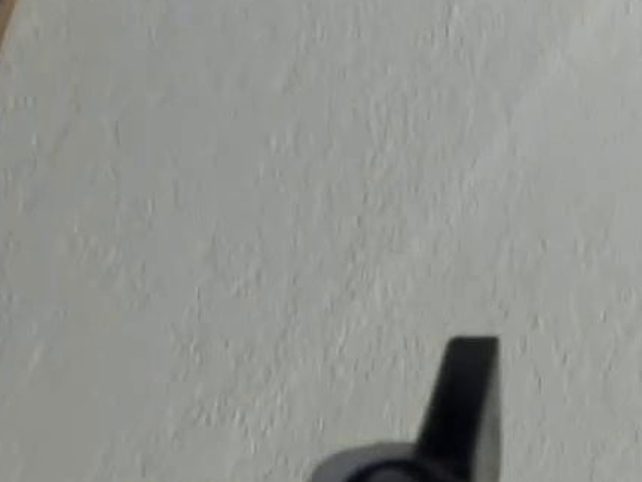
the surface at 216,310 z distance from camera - 48.3 cm.
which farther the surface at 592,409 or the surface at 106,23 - The surface at 106,23.
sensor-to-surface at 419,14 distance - 52.1 cm.
